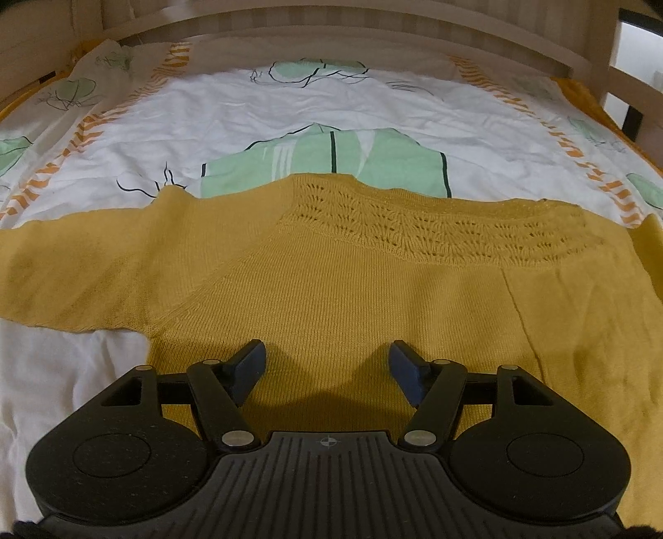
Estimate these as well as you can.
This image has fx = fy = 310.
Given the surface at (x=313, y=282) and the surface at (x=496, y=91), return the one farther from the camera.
surface at (x=496, y=91)
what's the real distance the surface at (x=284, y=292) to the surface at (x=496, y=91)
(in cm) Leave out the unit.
73.6
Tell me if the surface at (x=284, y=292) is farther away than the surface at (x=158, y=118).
Nope.
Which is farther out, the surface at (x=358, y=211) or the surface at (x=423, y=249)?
surface at (x=358, y=211)
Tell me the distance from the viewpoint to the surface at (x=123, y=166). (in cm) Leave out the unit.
28.5
